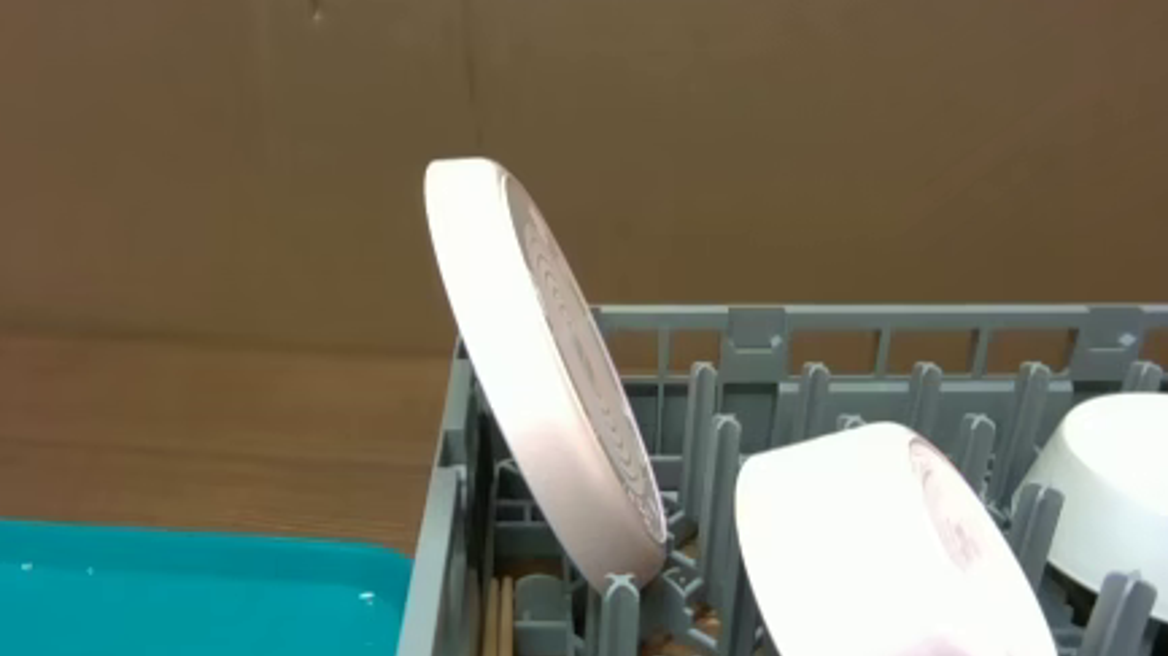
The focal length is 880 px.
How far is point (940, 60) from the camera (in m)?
0.521
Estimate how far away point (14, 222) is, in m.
0.657
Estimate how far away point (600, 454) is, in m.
0.268
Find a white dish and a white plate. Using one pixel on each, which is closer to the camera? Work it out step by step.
White dish: at (521, 314), depth ≈ 26.1 cm
White plate: at (899, 611), depth ≈ 23.0 cm
Comparison: 23.0 < 26.1
Answer: white plate
